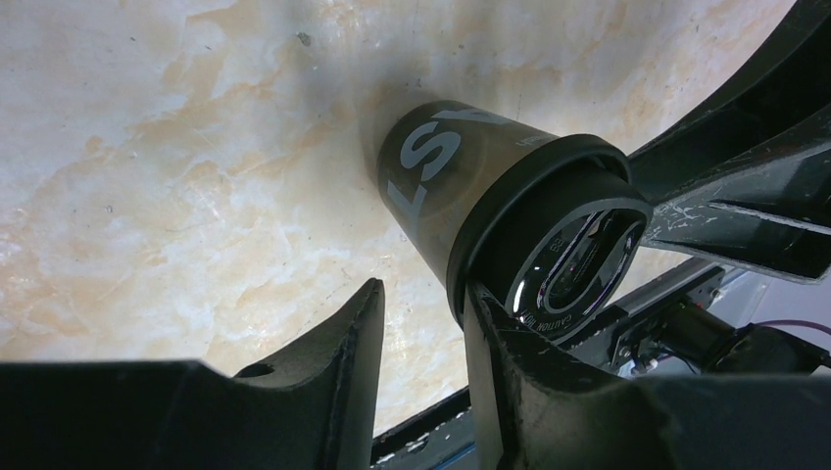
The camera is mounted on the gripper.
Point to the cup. column 462, row 165
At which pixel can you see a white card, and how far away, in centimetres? I can't answer that: there isn't a white card in the photo.
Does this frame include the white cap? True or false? False
